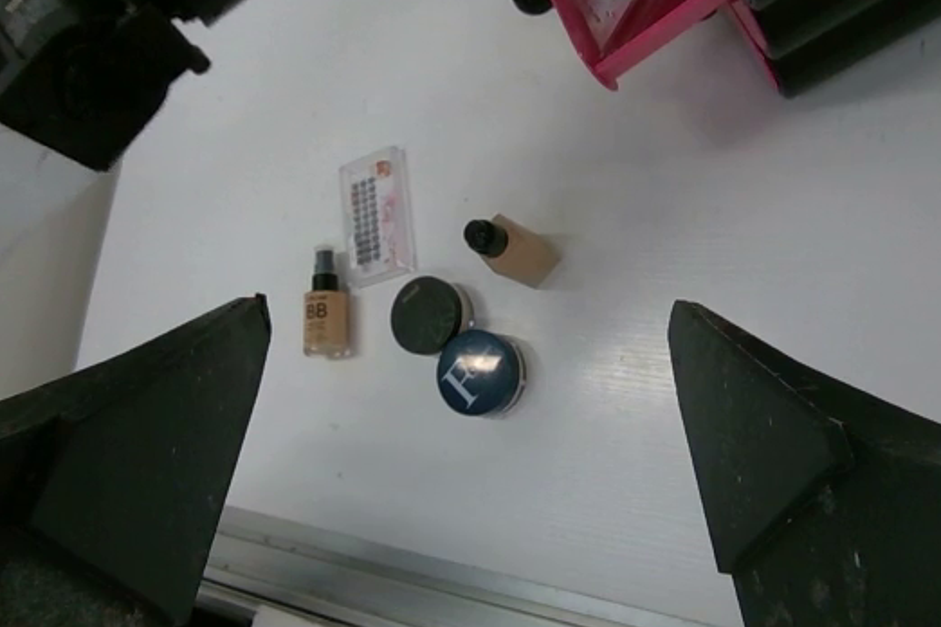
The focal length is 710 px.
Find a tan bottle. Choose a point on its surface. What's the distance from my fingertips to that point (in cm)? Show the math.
Where the fingertips would meet: pixel (464, 318), depth ≈ 14.9 cm
Tan bottle: pixel (514, 251), depth ≈ 49.0 cm
Ahead = object depth - fingertip depth = 49.0 - 14.9 = 34.1 cm
Right of the fingertips ≈ 2.1 cm
Down from the fingertips ≈ -0.2 cm
Straight-line distance = √(ahead² + right² + down²) = √(34.1² + 2.1² + (-0.2)²) = 34.2 cm
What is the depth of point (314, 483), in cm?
59.7
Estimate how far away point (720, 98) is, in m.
0.509
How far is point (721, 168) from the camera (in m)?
0.495
